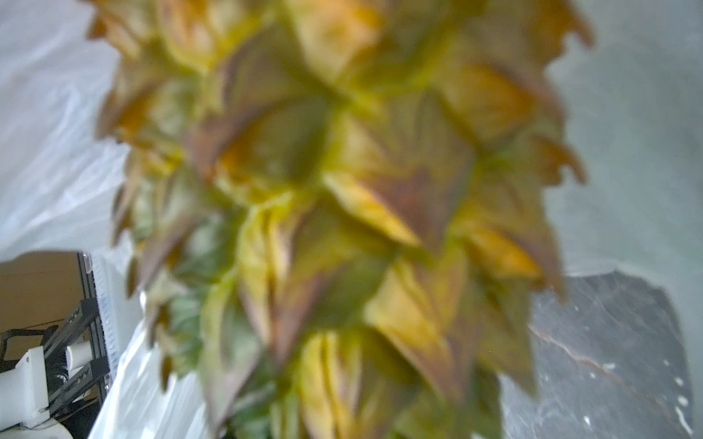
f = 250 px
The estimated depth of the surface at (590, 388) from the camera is 149 millimetres.
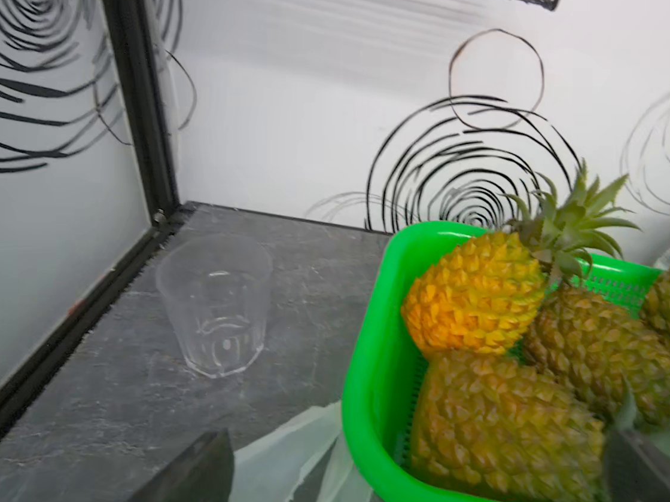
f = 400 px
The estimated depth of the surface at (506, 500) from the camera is 235 millimetres.
